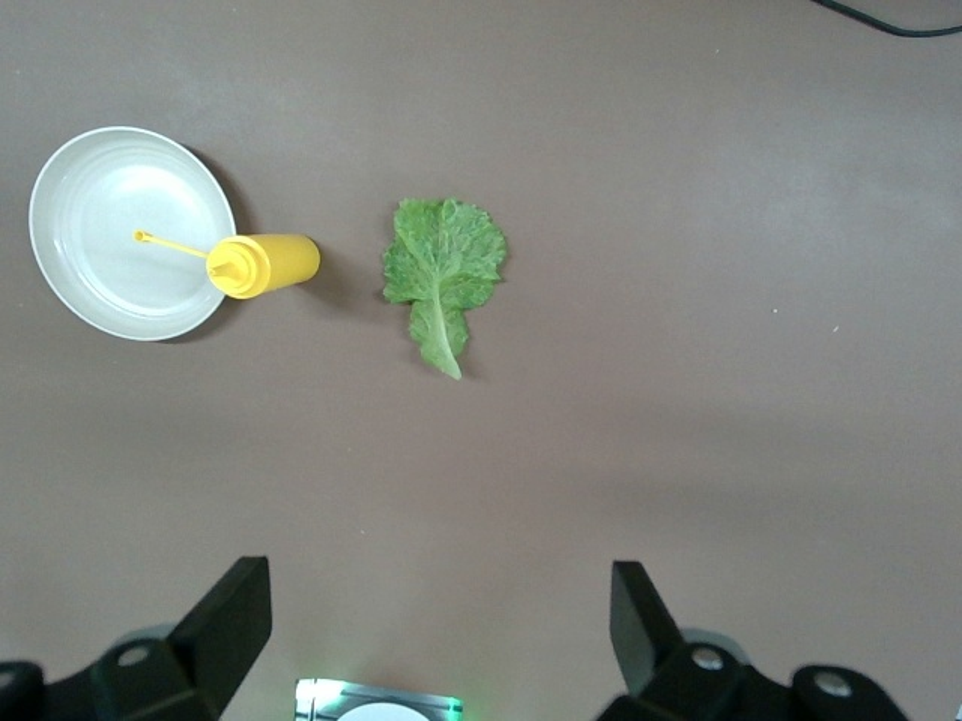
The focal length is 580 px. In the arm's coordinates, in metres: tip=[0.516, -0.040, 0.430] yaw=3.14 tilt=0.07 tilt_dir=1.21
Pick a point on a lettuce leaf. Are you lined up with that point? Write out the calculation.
Lettuce leaf: pixel (445, 254)
Where the gripper would land: (480, 342)
Error right in the picture ≈ -0.031 m
Error up in the picture ≈ 0.088 m
Picture right, in the arm's axes = (cos(yaw), sin(yaw)) = (cos(3.14), sin(3.14)) = (-1.000, 0.002)
Picture up, in the arm's axes = (-sin(yaw), cos(yaw)) = (-0.002, -1.000)
Move = error right × picture right + error up × picture up = -0.031 × (-1.000, 0.002) + 0.088 × (-0.002, -1.000) = (0.031, -0.088) m
Target = tip + move = (0.516, -0.040) + (0.031, -0.088) = (0.547, -0.128) m
Distance to move = √(0.031² + (-0.088)²) = 0.093 m
Lined up (within 0.02 m)? 0.093 ≥ 0.02, so no
